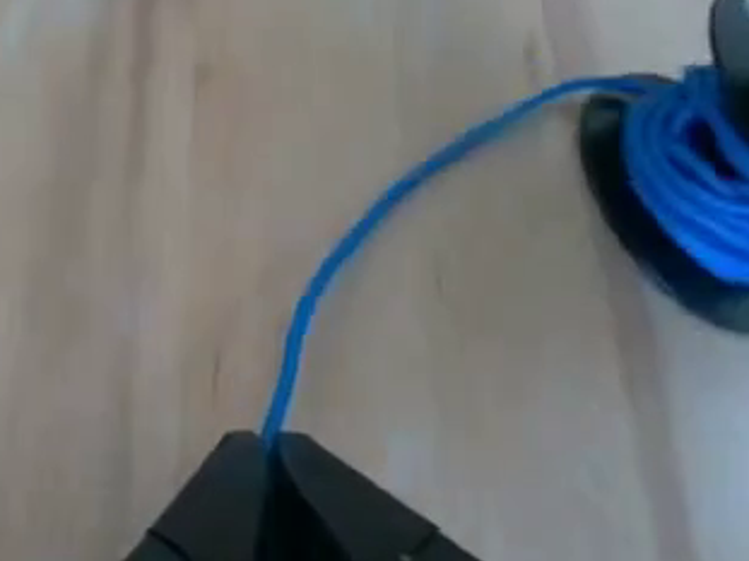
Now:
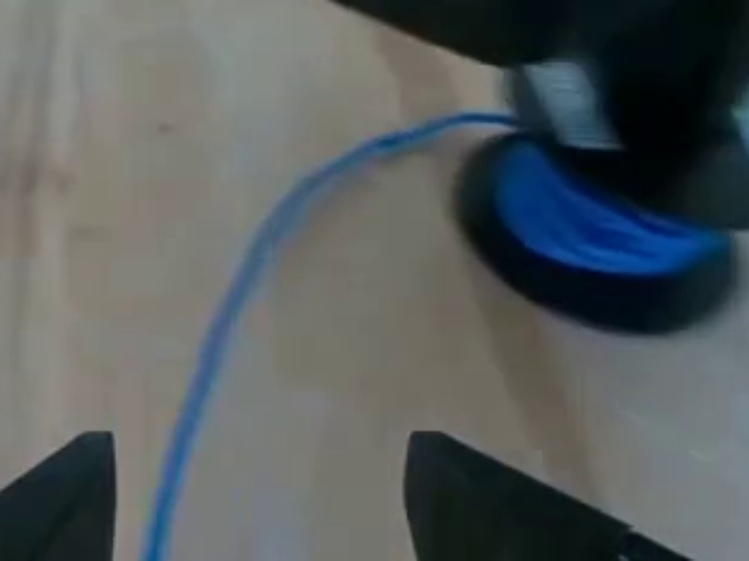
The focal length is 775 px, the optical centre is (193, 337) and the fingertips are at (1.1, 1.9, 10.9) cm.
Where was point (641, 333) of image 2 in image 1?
[731, 332]
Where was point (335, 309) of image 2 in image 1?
[470, 249]
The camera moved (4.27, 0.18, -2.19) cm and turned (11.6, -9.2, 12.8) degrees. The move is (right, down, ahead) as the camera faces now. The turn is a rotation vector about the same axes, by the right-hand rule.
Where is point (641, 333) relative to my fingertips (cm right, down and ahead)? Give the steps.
Same point in image 1: (731, 332)
Lens distortion: small
With the camera's turn undone = (731, 332) rotated by (-11.6, 9.2, -12.8) degrees = (943, 347)
Disparity in x = 943 - 641 = 302 px
Pixels from centre = 943 - 193 = 750 px
Depth = (focal length · move right - pixels from centre · move ahead) / disparity = (775 · 4.27 - 750 · (-2.19)) / 302 = (3309.25 - (-1642.5)) / 302 = 4951.75 / 302 = 16.4 cm
Right of the camera = (x - centre x) · depth / focal length = (641 - 193) · 16.4 / 775 = 9.5 cm
Down from the camera = (y - centre y) · depth / focal length = (333 - 337) · 16.4 / 775 = -0.1 cm
Offset = (right, down, depth) - fingertips = (9.5, -0.1, 16.4) - (1.1, 1.9, 10.9) = (8.4, -2.0, 5.5) cm
Between the fingers? no
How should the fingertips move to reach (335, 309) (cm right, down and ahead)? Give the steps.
Same point in image 1: (470, 249)
Lens distortion: small
With the camera's turn undone = (470, 249) rotated by (-11.6, 9.2, -12.8) degrees = (605, 327)
Disparity in x = 605 - 335 = 270 px
Pixels from centre = 605 - 193 = 412 px
Depth = (focal length · move right - pixels from centre · move ahead) / disparity = (775 · 4.27 - 412 · (-2.19)) / 270 = (3309.25 - (-902.28)) / 270 = 4211.53 / 270 = 15.6 cm
Right of the camera = (x - centre x) · depth / focal length = (335 - 193) · 15.6 / 775 = 2.9 cm
Down from the camera = (y - centre y) · depth / focal length = (309 - 337) · 15.6 / 775 = -0.6 cm
Offset = (right, down, depth) - fingertips = (2.9, -0.6, 15.6) - (1.1, 1.9, 10.9) = (1.8, -2.5, 4.7) cm
Between the fingers? no
